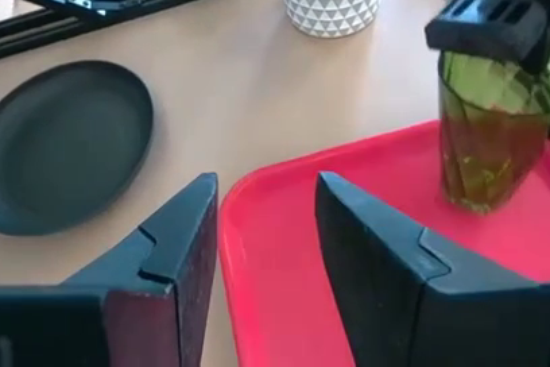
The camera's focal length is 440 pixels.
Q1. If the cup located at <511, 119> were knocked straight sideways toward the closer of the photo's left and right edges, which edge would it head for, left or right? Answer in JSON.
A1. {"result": "right"}

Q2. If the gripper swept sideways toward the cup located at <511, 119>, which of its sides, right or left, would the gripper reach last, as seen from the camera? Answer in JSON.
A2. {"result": "right"}

